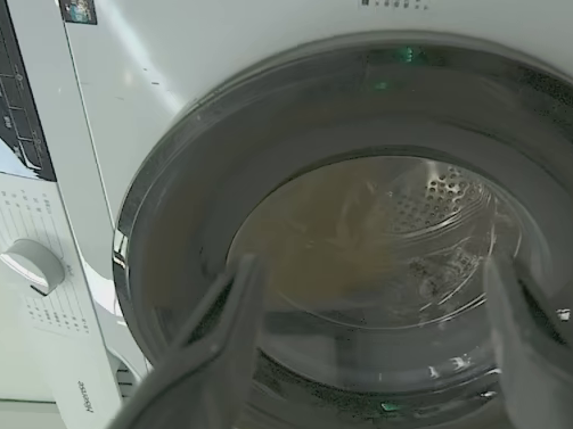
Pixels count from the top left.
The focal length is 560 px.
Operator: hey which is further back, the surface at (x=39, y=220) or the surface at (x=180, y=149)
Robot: surface at (x=39, y=220)
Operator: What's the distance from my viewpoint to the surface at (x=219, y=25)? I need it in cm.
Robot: 40
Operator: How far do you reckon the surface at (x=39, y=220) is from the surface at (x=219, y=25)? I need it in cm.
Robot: 26
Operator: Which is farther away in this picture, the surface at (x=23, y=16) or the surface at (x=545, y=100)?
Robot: surface at (x=23, y=16)
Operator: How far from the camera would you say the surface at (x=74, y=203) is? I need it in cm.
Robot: 52
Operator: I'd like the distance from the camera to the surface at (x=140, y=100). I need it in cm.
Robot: 45
